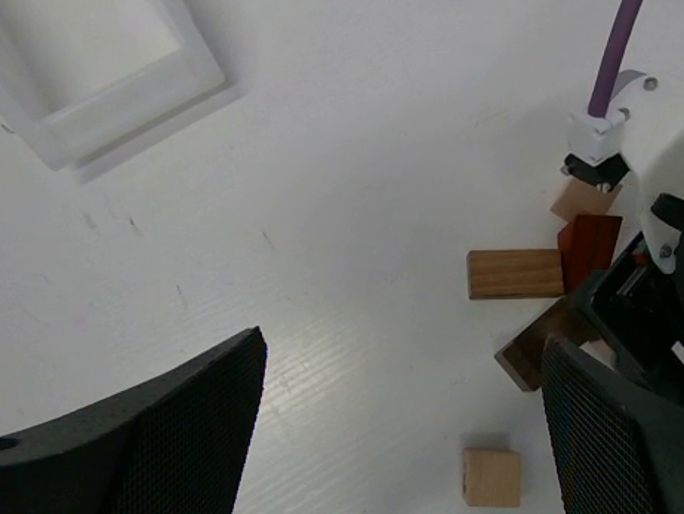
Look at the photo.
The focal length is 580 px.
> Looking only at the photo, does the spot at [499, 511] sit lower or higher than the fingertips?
lower
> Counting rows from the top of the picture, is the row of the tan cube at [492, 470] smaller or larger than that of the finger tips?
larger
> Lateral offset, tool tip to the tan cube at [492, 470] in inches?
right by 1.8 inches
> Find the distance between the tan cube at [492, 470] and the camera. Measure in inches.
12.9 inches
